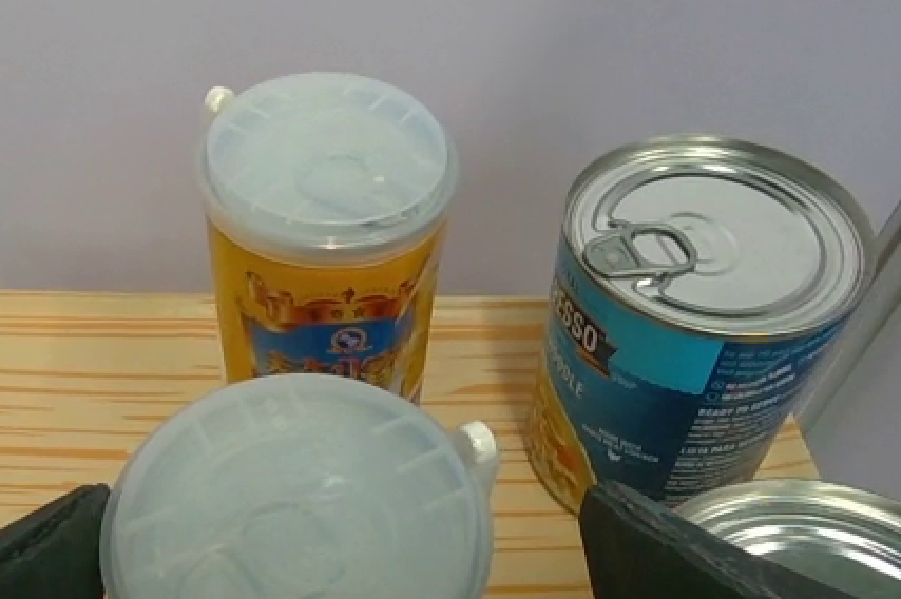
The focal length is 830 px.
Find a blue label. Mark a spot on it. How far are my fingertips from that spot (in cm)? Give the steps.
Where the fingertips would meet: at (349, 499), depth ≈ 14.9 cm
Blue label: at (676, 412), depth ≈ 23.9 cm
Ahead = object depth - fingertip depth = 23.9 - 14.9 = 9.0 cm
Right of the fingertips ≈ 9.4 cm
Down from the fingertips ≈ -1.4 cm
Straight-line distance = sqrt(ahead^2 + right^2 + down^2) = sqrt(9.0^2 + 9.4^2 + (-1.4)^2) = 13.1 cm
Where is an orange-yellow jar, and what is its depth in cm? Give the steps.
Location: (330, 169)
Edge pixels: (209, 220), (440, 242)
Span in pixels = sqrt((440 - 209)^2 + (242 - 220)^2) = 232 px
Physical span ≈ 5.8 cm
Depth = focal length * physical span / span in pixels = 830 * 5.8 / 232 = 20.8 cm
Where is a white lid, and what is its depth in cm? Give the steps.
Location: (296, 532)
Edge pixels: (101, 541), (487, 558)
Span in pixels = sqrt((487 - 101)^2 + (558 - 541)^2) = 386 px
Physical span ≈ 6.5 cm
Depth = focal length * physical span / span in pixels = 830 * 6.5 / 386 = 14.0 cm
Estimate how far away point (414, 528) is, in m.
0.138
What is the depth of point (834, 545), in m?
0.166
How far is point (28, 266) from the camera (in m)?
0.508
